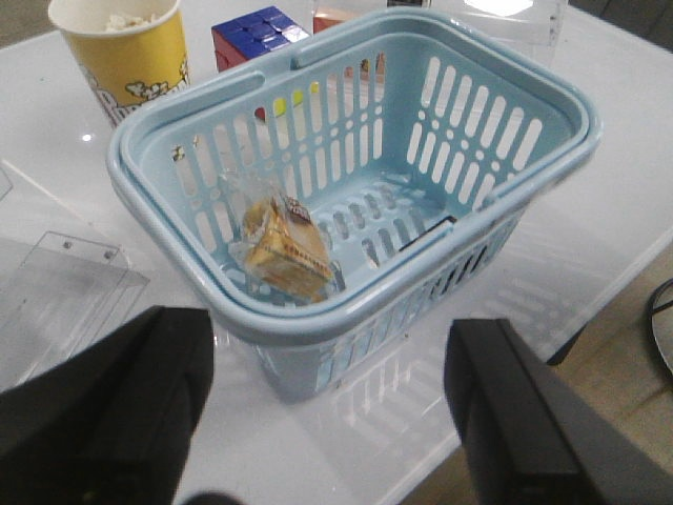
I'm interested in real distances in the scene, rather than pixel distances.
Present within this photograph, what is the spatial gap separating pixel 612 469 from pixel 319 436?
14.60 inches

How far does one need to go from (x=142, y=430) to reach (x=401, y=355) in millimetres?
393

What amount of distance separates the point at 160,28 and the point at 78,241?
8.92 inches

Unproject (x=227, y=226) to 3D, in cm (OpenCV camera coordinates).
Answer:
(-10.3, -0.2, 48.3)

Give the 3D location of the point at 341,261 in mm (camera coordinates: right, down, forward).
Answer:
(4, 32, 508)

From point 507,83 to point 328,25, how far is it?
30.2 centimetres

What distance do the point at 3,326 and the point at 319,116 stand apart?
0.345 meters

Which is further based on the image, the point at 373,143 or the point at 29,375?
the point at 373,143

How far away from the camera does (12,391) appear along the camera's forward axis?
0.252ft

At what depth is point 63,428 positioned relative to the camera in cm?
7.2

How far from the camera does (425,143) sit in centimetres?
53.0

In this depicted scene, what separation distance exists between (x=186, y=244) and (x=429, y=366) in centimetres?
25.1

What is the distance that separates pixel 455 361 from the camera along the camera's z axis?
105mm

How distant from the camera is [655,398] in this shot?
1268 mm

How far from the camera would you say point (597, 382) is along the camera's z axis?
1.290 m

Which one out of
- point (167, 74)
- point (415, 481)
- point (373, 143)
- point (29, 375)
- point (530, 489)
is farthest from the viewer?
point (373, 143)

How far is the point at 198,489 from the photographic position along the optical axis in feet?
1.269

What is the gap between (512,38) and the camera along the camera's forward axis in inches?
25.83

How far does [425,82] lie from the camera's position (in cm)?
49.2

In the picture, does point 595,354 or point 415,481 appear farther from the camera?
point 595,354

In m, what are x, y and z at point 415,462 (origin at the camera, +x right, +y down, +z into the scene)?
(0.061, 0.180, 0.401)

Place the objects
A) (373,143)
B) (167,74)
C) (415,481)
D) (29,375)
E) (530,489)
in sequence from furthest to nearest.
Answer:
1. (373,143)
2. (167,74)
3. (29,375)
4. (415,481)
5. (530,489)

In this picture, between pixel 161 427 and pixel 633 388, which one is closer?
pixel 161 427
